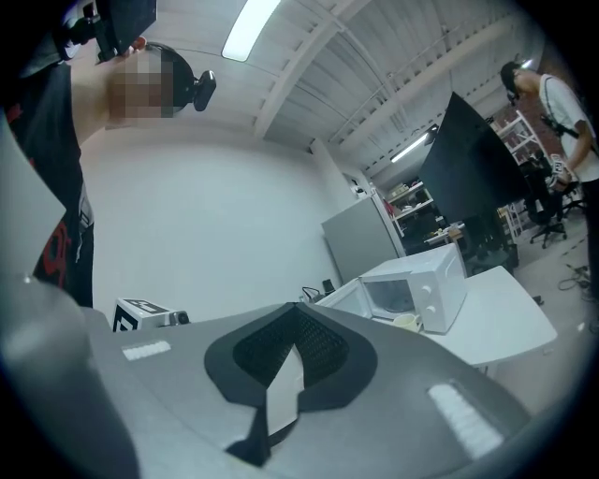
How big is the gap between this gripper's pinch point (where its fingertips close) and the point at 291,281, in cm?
97.3

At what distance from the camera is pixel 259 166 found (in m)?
1.339

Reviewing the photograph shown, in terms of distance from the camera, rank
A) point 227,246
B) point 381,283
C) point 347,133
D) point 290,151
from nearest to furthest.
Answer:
point 381,283 < point 227,246 < point 290,151 < point 347,133

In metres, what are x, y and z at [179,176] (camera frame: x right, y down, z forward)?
(-0.912, -0.436, 0.841)

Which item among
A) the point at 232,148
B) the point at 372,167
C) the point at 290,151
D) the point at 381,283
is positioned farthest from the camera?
the point at 372,167

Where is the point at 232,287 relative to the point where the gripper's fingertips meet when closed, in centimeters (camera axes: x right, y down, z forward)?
(-40.4, 28.0, 68.7)

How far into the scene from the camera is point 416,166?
9.311 ft

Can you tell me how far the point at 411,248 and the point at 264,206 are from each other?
2.415 metres

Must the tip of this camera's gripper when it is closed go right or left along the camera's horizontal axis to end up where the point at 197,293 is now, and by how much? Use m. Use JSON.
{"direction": "left", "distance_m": 0.575}

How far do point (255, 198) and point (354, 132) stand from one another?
2.127m

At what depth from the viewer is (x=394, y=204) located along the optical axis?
3.036m

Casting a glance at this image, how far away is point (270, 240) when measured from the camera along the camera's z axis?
3.535ft

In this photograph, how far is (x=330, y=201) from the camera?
1.774 m

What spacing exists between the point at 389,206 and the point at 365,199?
0.263 meters

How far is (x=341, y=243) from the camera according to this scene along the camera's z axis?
1.168 m

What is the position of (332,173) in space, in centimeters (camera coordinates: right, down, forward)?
(46.0, -83.3, 184.5)

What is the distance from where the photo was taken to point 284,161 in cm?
160.6

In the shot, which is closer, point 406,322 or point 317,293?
point 406,322

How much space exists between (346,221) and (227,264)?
94.1cm

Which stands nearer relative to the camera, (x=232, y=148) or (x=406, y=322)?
(x=406, y=322)

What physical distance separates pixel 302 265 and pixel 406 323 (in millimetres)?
831

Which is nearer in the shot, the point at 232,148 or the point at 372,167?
the point at 232,148

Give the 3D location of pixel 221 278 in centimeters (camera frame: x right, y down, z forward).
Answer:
(-47.6, 27.3, 77.9)

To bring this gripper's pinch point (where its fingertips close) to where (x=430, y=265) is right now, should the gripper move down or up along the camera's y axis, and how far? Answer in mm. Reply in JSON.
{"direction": "down", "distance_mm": 58}

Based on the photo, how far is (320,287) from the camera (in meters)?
1.144

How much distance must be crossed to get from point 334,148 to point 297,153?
0.759 m

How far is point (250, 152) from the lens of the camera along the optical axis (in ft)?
4.413
